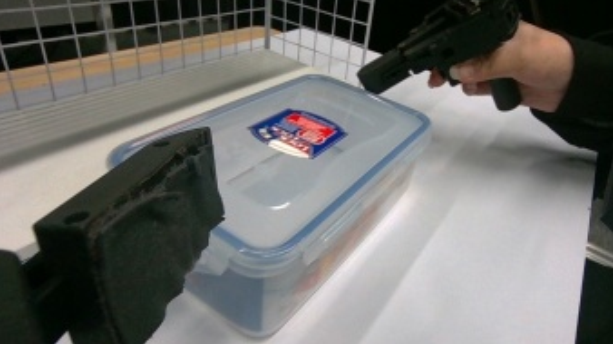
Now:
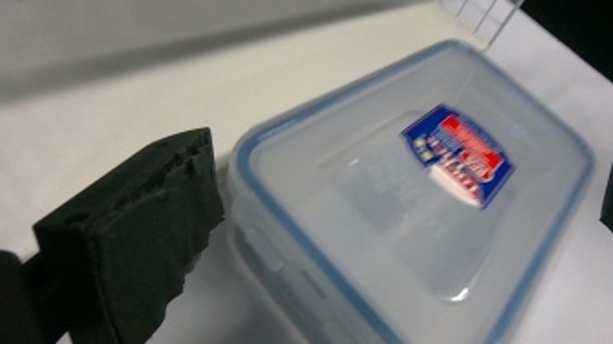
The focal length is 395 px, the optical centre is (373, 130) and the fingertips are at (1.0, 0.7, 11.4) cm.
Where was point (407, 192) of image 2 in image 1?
[246, 157]
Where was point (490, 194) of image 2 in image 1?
[320, 150]
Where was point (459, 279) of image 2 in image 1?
[285, 197]
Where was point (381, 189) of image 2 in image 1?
[226, 157]
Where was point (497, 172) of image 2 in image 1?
[329, 138]
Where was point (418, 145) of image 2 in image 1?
[261, 132]
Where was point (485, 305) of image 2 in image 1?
[306, 208]
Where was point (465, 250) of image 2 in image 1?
[292, 182]
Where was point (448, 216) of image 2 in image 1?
[281, 165]
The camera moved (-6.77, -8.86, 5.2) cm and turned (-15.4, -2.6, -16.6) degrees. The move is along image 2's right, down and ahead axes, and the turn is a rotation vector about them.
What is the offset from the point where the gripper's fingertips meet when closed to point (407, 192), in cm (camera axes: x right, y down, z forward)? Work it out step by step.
In image 1: (246, 157)
Lens distortion: small
Corrected for the turn = (246, 157) rotated by (15.4, 2.6, 16.6) degrees = (275, 16)
Shift in y = 16 − 192 = -176 px
Pixels from centre = 16 − 130 = -114 px
Depth = (focal length × move down − pixels from centre × move ahead) / shift = (395 × (-8.86) − (-114) × 5.2) / (-176) = (-3499.7 − (-592.8)) / (-176) = -2906.9 / (-176) = 16.5 cm
Right of the camera = (x − centre x) × depth / focal length = (407 − 373) × 16.5 / 395 = 1.4 cm
Down from the camera = (y − centre y) × depth / focal length = (192 − 130) × 16.5 / 395 = 2.6 cm
Offset = (right, down, depth) − fingertips = (1.4, 2.6, 16.5) − (1.0, 0.7, 11.4) = (0.4, 1.9, 5.1) cm
Between the fingers? no
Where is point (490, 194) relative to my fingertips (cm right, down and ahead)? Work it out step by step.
In image 1: (320, 150)
Lens distortion: small
Corrected for the turn = (320, 150) rotated by (15.4, 2.6, 16.6) degrees = (349, 30)
Shift in y = 30 − 194 = -164 px
Pixels from centre = 30 − 130 = -100 px
Depth = (focal length × move down − pixels from centre × move ahead) / shift = (395 × (-8.86) − (-100) × 5.2) / (-164) = (-3499.7 − (-520)) / (-164) = -2979.7 / (-164) = 18.2 cm
Right of the camera = (x − centre x) × depth / focal length = (490 − 373) × 18.2 / 395 = 5.4 cm
Down from the camera = (y − centre y) × depth / focal length = (194 − 130) × 18.2 / 395 = 2.9 cm
Offset = (right, down, depth) − fingertips = (5.4, 2.9, 18.2) − (1.0, 0.7, 11.4) = (4.4, 2.2, 6.8) cm
Between the fingers? no
